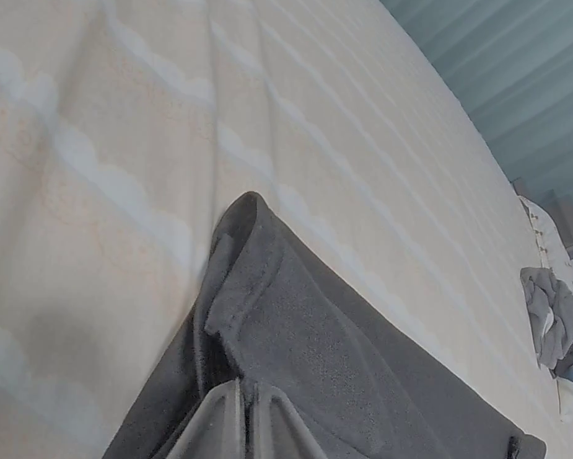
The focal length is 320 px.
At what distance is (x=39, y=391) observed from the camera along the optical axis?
75mm

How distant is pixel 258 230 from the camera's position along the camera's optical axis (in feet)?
0.470

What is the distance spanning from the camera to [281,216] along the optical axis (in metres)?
0.180

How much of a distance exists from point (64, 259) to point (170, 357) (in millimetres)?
52

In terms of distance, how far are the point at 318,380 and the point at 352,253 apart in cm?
9.7

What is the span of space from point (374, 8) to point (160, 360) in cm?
96.3

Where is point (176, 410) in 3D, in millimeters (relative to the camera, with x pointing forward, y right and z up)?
(98, -37, -63)

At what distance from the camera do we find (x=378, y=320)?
0.191m

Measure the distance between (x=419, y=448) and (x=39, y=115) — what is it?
0.266m

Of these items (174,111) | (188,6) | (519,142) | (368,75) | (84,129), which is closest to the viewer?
(84,129)

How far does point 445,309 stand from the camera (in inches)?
11.22

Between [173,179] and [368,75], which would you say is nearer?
[173,179]

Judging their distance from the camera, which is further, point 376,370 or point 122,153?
point 376,370

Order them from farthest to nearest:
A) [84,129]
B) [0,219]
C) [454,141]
[454,141]
[84,129]
[0,219]

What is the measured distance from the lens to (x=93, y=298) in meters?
0.098

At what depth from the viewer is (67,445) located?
0.244 feet

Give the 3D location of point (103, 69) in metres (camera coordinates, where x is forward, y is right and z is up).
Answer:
(0.132, -0.088, 0.079)

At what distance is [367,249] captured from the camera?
230 millimetres

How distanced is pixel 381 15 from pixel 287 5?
1.959ft

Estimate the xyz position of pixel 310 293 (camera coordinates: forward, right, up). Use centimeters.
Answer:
(15.5, 1.2, -3.1)

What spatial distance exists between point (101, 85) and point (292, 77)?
168 mm

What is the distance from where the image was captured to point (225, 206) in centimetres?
15.5

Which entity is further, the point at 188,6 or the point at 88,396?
the point at 188,6
